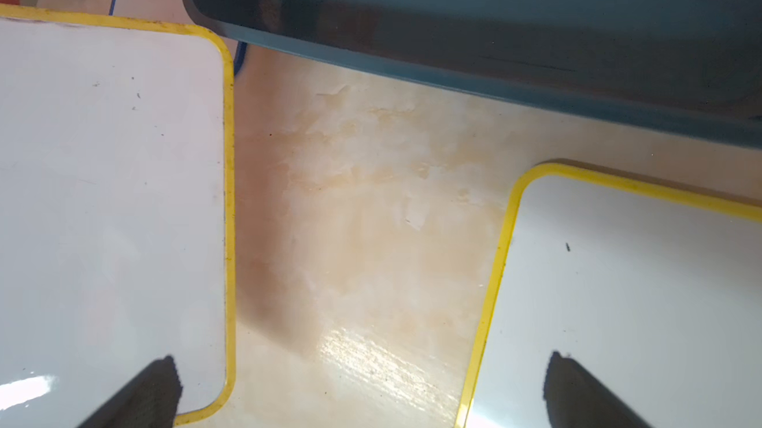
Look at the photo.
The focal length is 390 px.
Question: Along the approach axis only, how far from the fingertips to the yellow-rimmed whiteboard at <18, 141>, in m?
Answer: 0.099

Question: Where's the yellow-rimmed whiteboard at <18, 141> relative to the claw, left or right?
Answer: left

